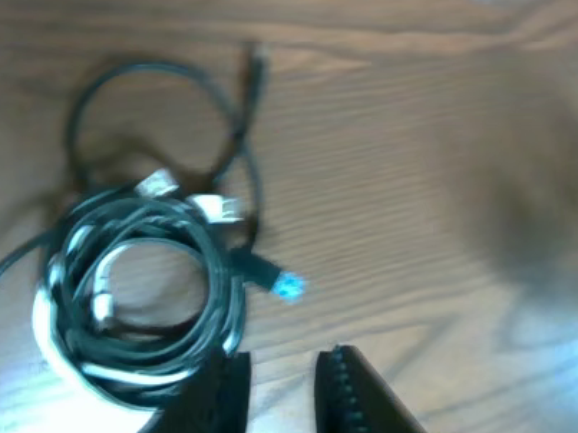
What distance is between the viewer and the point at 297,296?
0.923ft

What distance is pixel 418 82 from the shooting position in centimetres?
31.9

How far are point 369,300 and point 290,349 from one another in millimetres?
61

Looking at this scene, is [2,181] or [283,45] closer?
[2,181]

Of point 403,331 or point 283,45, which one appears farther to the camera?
point 403,331

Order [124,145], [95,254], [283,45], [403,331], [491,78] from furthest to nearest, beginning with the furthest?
[491,78] → [403,331] → [283,45] → [124,145] → [95,254]

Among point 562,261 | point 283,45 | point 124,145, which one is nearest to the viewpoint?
point 124,145

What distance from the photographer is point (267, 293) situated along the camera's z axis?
0.899ft

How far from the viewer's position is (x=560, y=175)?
0.373 metres

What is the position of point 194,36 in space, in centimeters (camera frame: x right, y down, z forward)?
(-5.3, -10.1, 25.9)

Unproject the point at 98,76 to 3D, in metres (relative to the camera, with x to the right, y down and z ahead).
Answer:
(-0.099, -0.073, 0.238)

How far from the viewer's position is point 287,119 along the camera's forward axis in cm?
28.0

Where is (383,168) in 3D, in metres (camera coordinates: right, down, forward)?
(0.062, -0.032, 0.307)

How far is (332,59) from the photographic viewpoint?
0.961 ft

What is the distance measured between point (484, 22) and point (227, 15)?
0.198 meters

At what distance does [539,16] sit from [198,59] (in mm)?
282

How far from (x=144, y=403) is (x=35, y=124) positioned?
14.9cm

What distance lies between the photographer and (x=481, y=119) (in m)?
0.341

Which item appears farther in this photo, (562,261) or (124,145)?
(562,261)

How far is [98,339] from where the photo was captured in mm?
223

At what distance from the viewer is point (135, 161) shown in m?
0.245

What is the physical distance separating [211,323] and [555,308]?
28.2 cm

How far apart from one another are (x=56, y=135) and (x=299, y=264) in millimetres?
150
